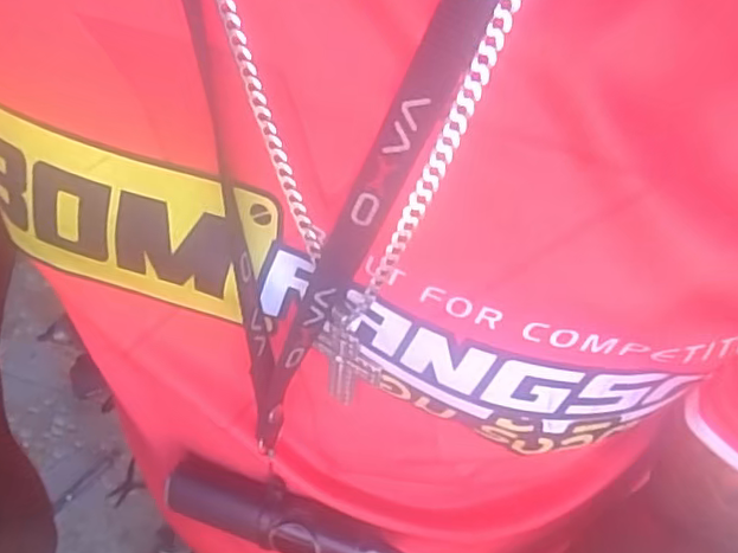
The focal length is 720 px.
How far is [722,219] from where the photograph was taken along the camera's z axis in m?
0.19

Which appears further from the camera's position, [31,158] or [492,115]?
[31,158]

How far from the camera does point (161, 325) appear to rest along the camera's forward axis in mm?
295

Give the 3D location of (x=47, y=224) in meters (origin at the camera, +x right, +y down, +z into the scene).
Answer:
(-0.125, -0.020, 0.271)

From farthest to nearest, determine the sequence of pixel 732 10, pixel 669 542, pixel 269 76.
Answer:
pixel 669 542, pixel 269 76, pixel 732 10

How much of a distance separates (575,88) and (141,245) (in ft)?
0.52

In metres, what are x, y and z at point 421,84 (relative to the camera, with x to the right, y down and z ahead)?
(0.014, -0.052, 0.201)

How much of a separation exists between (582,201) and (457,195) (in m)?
0.03

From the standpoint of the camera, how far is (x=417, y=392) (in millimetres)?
260

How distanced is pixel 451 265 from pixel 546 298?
0.094ft

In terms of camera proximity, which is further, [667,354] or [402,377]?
[402,377]

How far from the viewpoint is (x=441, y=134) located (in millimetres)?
205

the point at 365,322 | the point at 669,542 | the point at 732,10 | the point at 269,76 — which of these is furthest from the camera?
the point at 669,542

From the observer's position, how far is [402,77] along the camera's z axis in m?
0.20

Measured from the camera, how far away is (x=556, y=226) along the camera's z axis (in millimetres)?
205

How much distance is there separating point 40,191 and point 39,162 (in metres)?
0.01

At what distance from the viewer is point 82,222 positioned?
262 mm

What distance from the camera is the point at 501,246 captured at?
21.4cm

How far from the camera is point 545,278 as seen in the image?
0.701ft

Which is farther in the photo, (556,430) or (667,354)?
(556,430)

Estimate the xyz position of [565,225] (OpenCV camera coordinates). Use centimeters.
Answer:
(5.3, -1.4, 20.4)

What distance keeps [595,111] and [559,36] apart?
21mm

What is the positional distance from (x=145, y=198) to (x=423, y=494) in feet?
0.57
